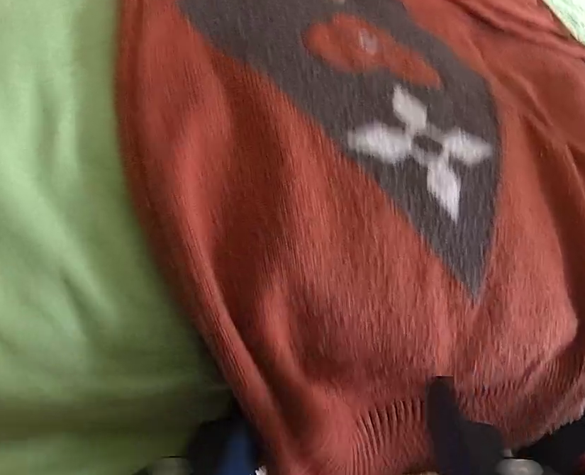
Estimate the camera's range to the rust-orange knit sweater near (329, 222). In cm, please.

13 centimetres.

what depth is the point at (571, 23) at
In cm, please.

54 centimetres.

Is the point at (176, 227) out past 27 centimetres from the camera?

No.

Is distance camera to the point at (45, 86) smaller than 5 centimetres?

No.

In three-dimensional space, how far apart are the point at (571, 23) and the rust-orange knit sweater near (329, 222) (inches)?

27 inches.

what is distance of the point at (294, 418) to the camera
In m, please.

0.11 metres.

